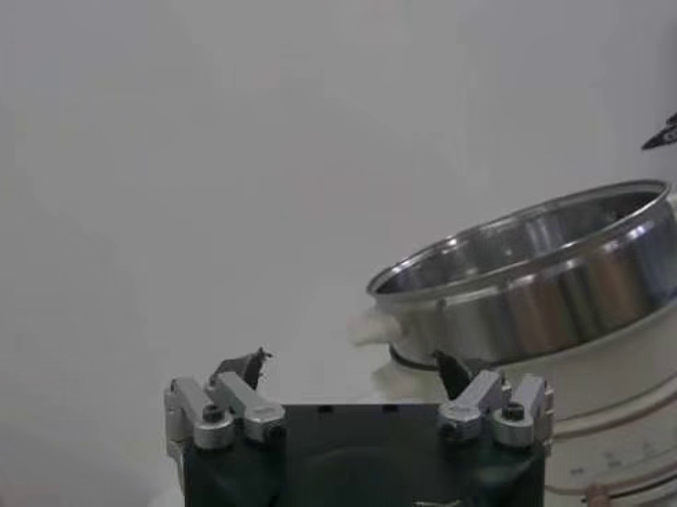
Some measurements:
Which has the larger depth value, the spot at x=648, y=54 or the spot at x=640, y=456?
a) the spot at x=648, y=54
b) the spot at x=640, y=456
a)
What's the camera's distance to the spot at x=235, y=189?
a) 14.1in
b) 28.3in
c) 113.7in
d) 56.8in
b)
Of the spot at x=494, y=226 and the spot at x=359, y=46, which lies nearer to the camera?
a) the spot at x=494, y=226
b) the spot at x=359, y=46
a)
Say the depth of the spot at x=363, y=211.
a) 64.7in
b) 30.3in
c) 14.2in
b)
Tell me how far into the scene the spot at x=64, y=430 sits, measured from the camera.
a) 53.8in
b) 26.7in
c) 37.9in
b)
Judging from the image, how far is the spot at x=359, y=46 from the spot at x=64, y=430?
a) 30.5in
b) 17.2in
a)
